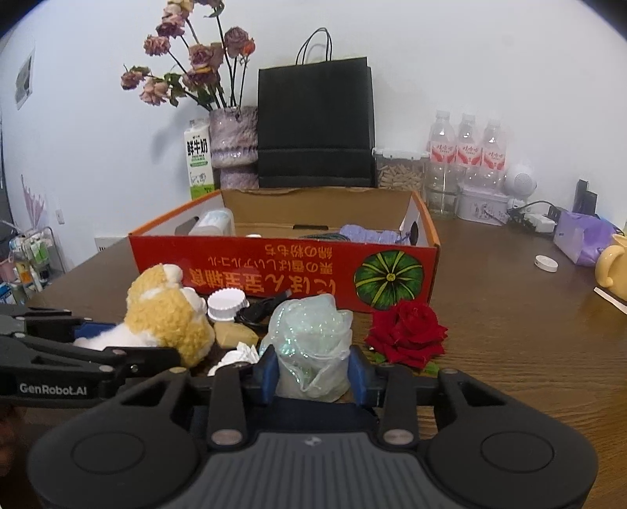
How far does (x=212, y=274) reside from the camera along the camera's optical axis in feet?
0.930

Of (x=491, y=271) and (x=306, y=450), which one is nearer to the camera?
(x=306, y=450)

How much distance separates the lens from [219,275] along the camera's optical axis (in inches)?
11.10

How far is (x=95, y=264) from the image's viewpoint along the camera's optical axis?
0.413m

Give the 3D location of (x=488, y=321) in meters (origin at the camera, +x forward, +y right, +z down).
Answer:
(0.245, 0.169, 0.038)

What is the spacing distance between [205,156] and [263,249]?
0.568 metres

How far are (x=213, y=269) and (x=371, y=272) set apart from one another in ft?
0.505

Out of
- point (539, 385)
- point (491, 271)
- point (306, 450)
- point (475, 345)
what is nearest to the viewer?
point (306, 450)

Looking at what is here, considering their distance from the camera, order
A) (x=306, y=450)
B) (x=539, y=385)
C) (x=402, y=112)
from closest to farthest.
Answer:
(x=306, y=450) → (x=539, y=385) → (x=402, y=112)

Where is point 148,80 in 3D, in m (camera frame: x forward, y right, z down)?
(0.472, -0.384, -0.470)

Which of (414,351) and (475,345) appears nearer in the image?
(414,351)

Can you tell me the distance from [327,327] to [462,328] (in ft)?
0.534

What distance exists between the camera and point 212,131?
1.993ft

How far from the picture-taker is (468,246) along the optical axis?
40.8cm

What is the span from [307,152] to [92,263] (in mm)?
489

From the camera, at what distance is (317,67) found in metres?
0.491

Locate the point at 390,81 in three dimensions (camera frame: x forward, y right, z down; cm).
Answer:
(54.8, 17.9, -47.1)

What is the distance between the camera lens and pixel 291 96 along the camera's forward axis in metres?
0.537

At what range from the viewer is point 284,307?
155 millimetres

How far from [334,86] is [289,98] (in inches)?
4.14

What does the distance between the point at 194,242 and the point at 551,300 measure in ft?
1.340

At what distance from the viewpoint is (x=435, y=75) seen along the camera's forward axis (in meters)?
0.507

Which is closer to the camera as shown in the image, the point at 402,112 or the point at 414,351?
the point at 414,351
